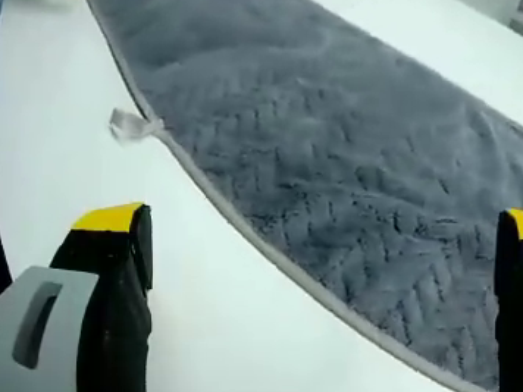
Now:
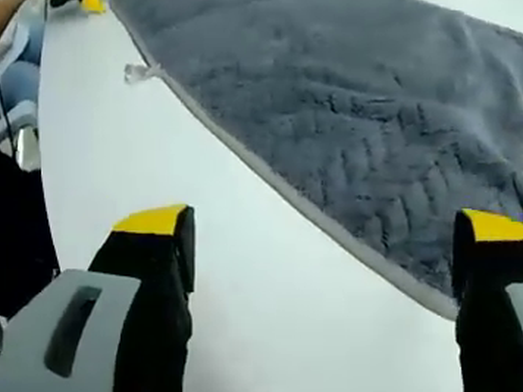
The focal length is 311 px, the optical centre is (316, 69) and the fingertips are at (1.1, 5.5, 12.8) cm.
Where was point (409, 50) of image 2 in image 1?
[447, 148]
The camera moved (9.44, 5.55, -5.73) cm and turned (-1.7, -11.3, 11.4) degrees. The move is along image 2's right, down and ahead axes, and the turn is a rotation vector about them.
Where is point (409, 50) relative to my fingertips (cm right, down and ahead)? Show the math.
Same point in image 1: (447, 148)
Lens distortion: too large to triangulate
Depth by eye: about 30.2 cm
Right of the camera: about 9.3 cm
Down from the camera: about -1.9 cm
Offset = (right, down, depth) - fingertips = (9.3, -1.9, 30.2) - (1.1, 5.5, 12.8) = (8.2, -7.4, 17.4) cm
Would closing now pinch that exact spot? no
